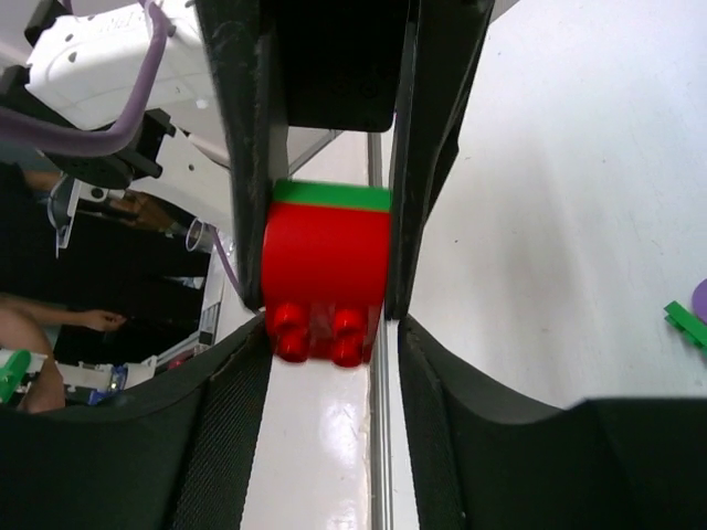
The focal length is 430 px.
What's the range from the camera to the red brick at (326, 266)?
4.3 inches
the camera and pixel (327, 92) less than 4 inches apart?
no
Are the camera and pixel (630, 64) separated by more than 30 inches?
no
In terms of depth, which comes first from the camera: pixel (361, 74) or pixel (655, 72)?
pixel (361, 74)
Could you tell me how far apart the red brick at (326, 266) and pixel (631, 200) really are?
14.9 inches
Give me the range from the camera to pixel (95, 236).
64.6 inches
